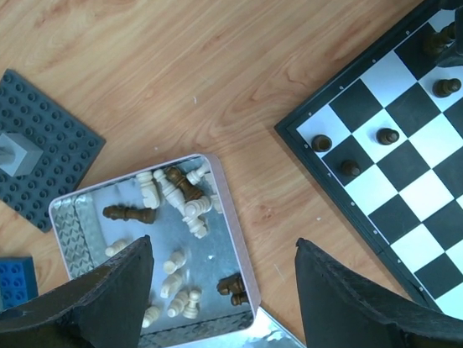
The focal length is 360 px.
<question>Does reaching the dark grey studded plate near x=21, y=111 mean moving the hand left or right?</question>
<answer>left</answer>
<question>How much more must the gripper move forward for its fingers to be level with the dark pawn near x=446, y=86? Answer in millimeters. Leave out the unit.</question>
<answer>184</answer>
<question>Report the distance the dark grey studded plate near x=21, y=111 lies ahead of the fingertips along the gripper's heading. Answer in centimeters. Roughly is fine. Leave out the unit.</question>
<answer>23</answer>
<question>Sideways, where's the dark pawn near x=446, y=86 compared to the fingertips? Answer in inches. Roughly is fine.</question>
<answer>right 7</answer>
